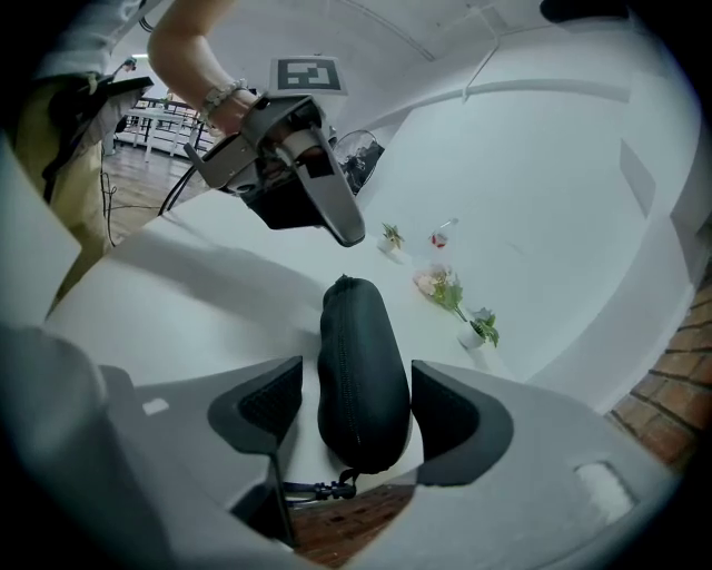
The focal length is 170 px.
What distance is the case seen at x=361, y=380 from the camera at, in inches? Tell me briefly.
In this image, the depth of the case seen at x=361, y=380 is roughly 3.6 in.

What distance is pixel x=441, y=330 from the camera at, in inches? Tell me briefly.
In this image, the depth of pixel x=441, y=330 is roughly 12.5 in.

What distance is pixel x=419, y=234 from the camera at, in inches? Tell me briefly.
In this image, the depth of pixel x=419, y=234 is roughly 39.0 in.

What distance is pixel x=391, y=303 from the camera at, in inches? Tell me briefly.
In this image, the depth of pixel x=391, y=303 is roughly 11.7 in.

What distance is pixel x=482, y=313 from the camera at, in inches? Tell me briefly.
In this image, the depth of pixel x=482, y=313 is roughly 12.2 in.

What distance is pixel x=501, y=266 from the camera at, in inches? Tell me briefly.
In this image, the depth of pixel x=501, y=266 is roughly 21.4 in.

